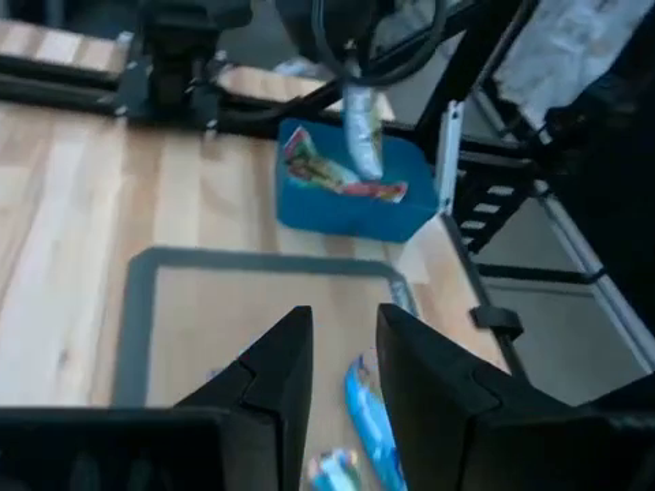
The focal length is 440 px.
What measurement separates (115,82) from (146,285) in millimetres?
314

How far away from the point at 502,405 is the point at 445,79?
59.9 centimetres

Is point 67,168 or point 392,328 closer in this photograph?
point 392,328

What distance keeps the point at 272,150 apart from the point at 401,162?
173 millimetres

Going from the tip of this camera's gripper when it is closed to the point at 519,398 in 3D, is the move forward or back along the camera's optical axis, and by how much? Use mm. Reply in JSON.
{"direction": "back", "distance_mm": 46}

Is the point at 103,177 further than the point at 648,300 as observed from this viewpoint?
No

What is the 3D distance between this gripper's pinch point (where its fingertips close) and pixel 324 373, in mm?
307

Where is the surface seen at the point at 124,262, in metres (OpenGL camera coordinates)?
(-0.193, -0.016, -0.410)

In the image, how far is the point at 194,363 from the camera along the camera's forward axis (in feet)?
1.208

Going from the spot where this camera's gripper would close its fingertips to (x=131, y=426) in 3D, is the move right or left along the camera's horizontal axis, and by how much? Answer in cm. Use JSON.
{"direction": "left", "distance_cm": 2.1}

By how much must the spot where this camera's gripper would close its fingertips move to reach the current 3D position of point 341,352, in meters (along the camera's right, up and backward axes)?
(0.008, -0.082, -0.312)

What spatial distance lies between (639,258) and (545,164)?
5.180ft

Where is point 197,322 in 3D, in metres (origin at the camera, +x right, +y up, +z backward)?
(-0.118, -0.070, -0.394)

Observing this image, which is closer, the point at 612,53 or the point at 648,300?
the point at 648,300

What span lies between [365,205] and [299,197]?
0.242ft

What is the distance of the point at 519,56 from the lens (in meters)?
2.812

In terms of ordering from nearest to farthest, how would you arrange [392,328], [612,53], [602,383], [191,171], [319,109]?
[392,328]
[191,171]
[319,109]
[602,383]
[612,53]

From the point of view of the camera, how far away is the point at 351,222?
514mm

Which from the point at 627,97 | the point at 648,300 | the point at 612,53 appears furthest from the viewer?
the point at 612,53

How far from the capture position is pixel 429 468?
73 millimetres

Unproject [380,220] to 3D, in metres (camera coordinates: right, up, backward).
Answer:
(0.060, 0.029, -0.514)

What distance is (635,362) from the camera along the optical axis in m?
1.836

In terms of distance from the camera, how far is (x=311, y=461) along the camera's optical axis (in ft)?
1.109

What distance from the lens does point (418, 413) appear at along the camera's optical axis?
0.077 m

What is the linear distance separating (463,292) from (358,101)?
27.5 cm

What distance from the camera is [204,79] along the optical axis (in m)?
0.563

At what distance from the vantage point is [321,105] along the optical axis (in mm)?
576
